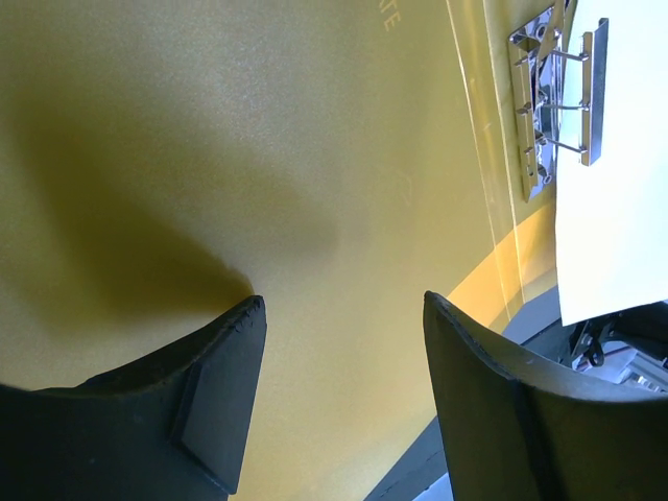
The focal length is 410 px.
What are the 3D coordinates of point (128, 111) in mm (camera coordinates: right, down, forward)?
(-50, -33, 96)

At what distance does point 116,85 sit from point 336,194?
0.076m

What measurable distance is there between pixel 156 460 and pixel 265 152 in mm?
86

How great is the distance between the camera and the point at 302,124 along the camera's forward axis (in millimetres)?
126

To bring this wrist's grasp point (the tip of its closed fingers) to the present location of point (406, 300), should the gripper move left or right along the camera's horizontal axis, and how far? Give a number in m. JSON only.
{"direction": "right", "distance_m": 0.033}

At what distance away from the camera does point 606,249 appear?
0.881ft

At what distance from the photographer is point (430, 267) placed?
0.207m

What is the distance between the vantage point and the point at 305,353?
0.587 feet

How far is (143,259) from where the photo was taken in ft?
0.378

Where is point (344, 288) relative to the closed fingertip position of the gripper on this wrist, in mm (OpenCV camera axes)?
(1, -3, 25)

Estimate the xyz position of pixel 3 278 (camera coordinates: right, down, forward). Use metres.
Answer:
(-0.080, 0.006, 0.096)

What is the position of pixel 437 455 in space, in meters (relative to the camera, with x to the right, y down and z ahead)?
(0.085, 0.177, 0.350)

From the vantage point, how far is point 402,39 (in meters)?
0.133

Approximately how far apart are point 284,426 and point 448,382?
11.1cm

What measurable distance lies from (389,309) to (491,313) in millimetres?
113

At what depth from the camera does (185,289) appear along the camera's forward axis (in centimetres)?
12.8

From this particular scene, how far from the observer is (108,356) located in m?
0.122

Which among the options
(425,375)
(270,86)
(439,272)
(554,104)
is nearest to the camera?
(270,86)

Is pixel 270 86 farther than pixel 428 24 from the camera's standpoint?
No

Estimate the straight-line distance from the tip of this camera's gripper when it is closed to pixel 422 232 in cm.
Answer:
6.1

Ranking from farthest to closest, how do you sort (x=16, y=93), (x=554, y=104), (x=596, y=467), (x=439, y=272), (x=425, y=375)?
(x=425, y=375) → (x=439, y=272) → (x=554, y=104) → (x=16, y=93) → (x=596, y=467)

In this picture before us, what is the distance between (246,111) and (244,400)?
0.084m

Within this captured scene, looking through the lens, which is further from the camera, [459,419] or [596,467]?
[459,419]

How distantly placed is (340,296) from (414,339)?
0.077 m

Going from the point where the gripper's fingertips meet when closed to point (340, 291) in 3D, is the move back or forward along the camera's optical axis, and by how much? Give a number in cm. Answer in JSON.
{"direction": "forward", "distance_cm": 2.4}

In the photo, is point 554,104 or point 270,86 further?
point 554,104

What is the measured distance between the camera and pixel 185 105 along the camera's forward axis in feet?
0.338
